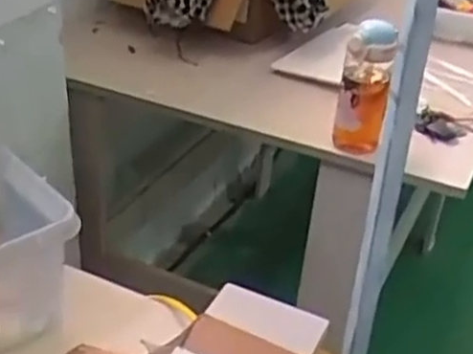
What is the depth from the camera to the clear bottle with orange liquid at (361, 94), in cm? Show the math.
Edge pixels: (377, 19), (351, 152)
Actual size parallel to the image plane ≈ 20.9 cm
Size in pixels = √((377 - 351)² + (152 - 19)²) = 136 px
Focal length ≈ 730 px
Depth = focal length × actual size / size in pixels = 730 × 20.9 / 136 = 112.2 cm
